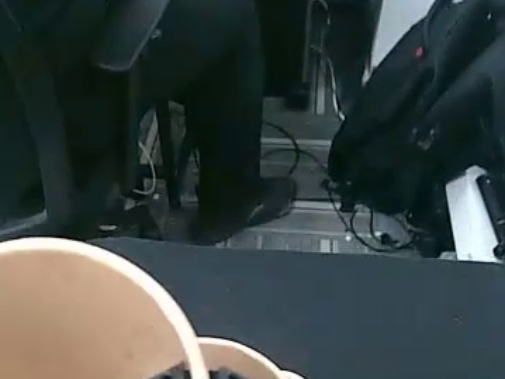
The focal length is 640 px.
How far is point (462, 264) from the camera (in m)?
0.45
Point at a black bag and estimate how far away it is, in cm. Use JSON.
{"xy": [450, 82], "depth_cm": 90.7}
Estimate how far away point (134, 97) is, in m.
0.79
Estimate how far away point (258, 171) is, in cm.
104.9
